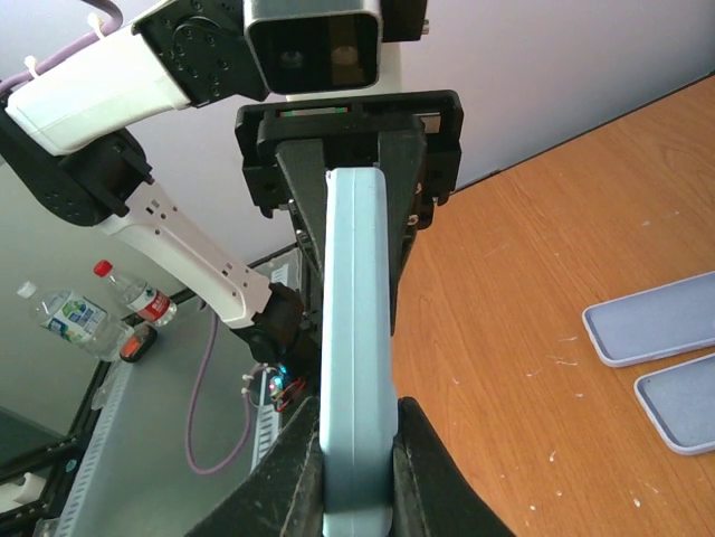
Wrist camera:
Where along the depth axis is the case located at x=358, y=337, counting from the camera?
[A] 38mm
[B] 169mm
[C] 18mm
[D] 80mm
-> D
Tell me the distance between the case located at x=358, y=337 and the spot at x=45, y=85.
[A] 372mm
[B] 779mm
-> A
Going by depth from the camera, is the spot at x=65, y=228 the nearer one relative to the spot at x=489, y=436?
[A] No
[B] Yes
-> A
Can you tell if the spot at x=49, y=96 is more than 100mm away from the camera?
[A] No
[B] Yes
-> B
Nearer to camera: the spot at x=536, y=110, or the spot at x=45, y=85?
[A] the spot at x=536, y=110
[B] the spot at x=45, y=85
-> B
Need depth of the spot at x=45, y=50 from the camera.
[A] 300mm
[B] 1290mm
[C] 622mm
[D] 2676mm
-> C
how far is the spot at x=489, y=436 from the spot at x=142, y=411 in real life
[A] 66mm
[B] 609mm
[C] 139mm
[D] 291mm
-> B
